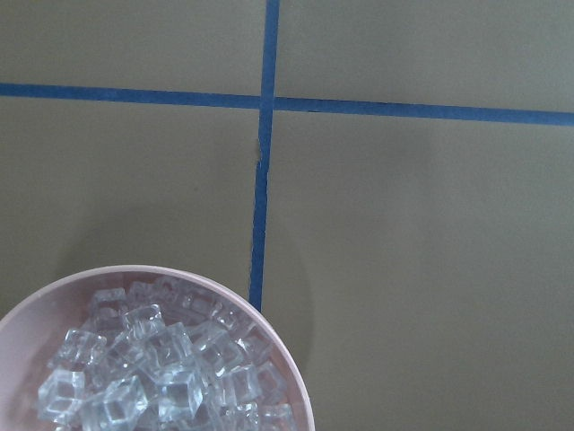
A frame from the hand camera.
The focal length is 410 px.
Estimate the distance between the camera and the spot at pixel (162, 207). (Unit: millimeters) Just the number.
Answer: 324
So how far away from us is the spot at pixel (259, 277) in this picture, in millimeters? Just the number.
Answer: 324
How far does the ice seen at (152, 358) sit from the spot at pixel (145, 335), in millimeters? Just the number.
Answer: 15
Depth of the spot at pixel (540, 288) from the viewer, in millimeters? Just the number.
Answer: 322
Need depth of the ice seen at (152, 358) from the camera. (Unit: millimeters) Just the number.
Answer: 266
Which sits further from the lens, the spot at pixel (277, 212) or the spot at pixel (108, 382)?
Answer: spot at pixel (277, 212)
